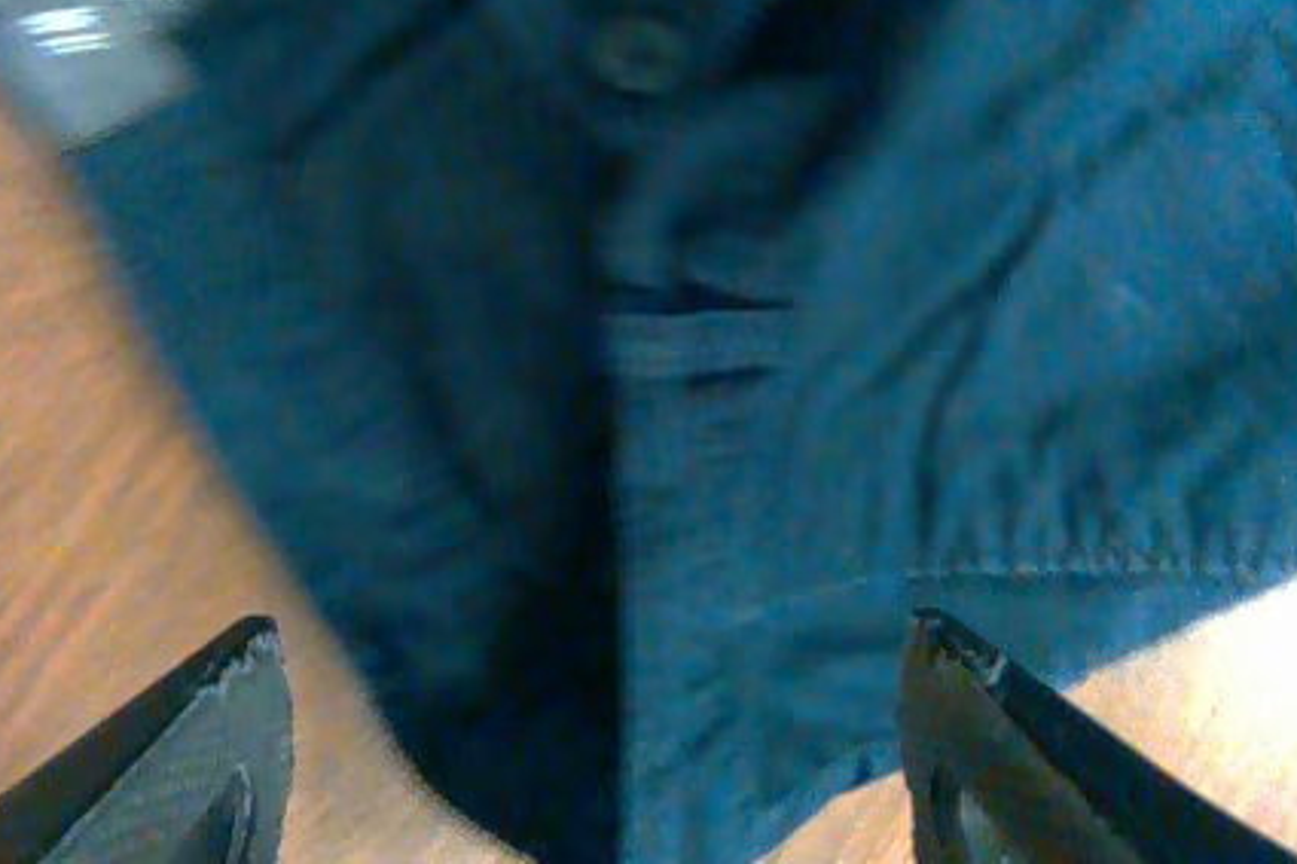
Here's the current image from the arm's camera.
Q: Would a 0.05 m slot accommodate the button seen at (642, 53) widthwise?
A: yep
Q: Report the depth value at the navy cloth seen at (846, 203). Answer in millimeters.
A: roughly 217 mm
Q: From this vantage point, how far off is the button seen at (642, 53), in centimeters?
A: roughly 21.9 cm
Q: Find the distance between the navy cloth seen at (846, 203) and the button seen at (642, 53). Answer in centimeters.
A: roughly 5.6 cm
